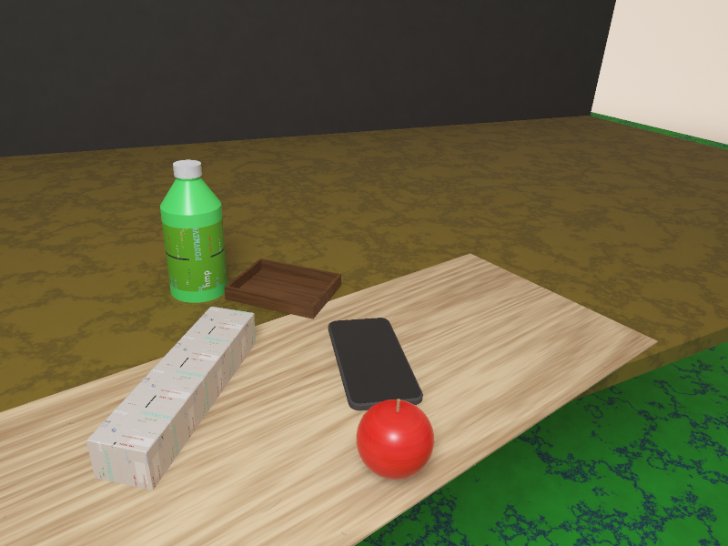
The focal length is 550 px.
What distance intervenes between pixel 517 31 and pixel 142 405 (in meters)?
1.569

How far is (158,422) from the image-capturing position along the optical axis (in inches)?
16.34

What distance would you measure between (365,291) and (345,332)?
0.111m

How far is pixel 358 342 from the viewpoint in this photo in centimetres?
57.7

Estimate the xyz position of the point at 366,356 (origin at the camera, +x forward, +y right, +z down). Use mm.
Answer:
(556, 2, 84)

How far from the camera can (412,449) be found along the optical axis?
399mm

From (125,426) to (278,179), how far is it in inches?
29.46

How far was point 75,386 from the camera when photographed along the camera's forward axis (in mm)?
510

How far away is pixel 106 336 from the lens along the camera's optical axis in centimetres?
58.4

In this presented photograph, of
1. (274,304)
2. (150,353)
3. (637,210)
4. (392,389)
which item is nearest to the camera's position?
(392,389)

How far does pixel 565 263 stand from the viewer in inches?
31.61

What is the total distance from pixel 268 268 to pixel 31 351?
0.929ft

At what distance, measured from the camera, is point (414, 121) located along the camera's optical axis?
1.583 metres

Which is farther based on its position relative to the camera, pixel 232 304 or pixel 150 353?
pixel 232 304

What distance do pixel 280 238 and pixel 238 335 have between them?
12.77 inches

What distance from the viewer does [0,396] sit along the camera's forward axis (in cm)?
49.3

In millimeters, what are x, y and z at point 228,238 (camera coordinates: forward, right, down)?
(826, -202, -51)

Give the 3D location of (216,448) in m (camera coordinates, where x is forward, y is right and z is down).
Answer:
(0.447, -0.120, 0.142)

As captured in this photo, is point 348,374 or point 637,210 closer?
point 348,374

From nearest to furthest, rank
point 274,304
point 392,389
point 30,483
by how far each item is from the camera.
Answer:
point 30,483, point 392,389, point 274,304

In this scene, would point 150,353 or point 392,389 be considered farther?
point 150,353

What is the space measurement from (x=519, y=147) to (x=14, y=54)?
1.148 meters

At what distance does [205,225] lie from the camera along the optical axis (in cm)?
61.9
